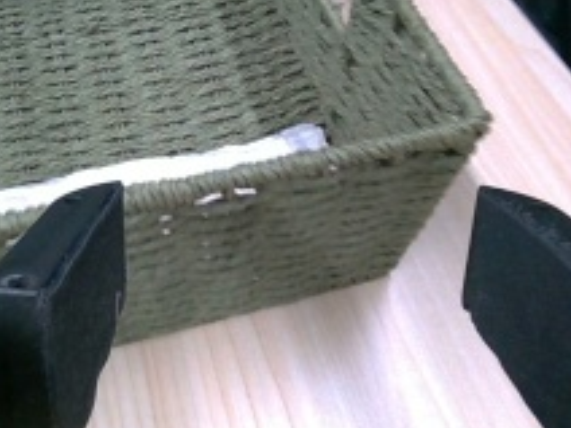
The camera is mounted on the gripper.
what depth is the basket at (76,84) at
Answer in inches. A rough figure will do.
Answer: That's 13 in.
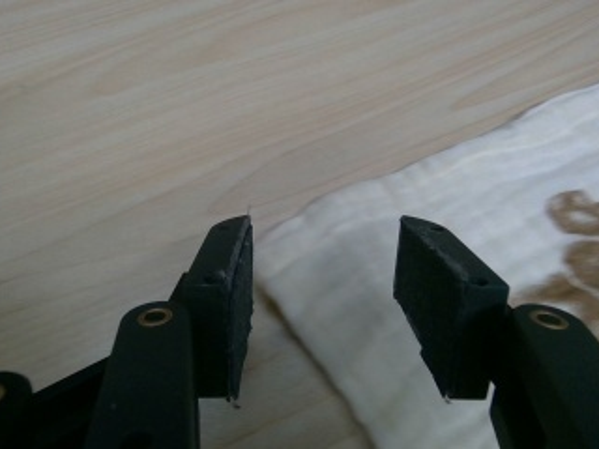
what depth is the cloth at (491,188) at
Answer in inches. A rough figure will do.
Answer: That's 6 in.
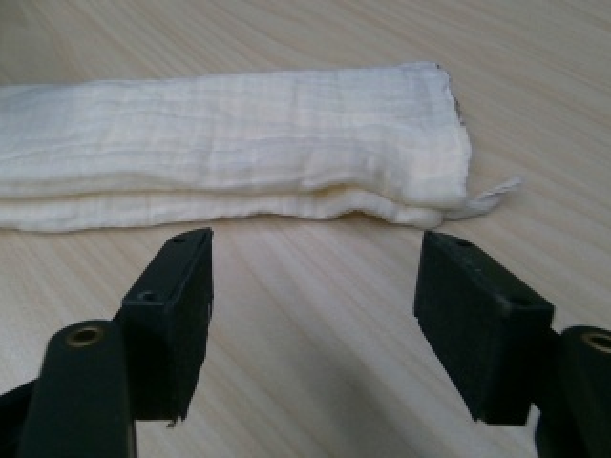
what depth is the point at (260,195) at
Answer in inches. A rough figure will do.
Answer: That's 7 in.
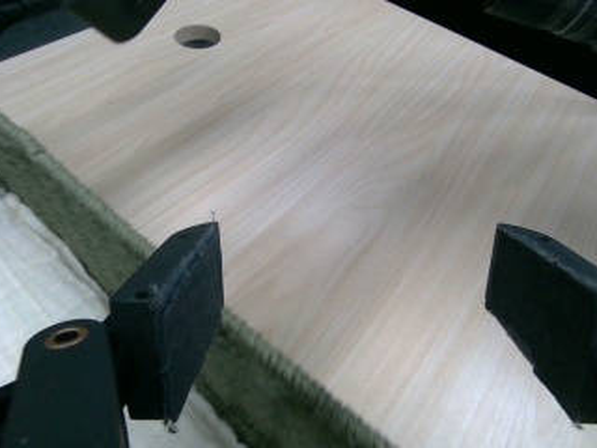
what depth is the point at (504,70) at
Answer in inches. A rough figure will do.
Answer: That's 19 in.
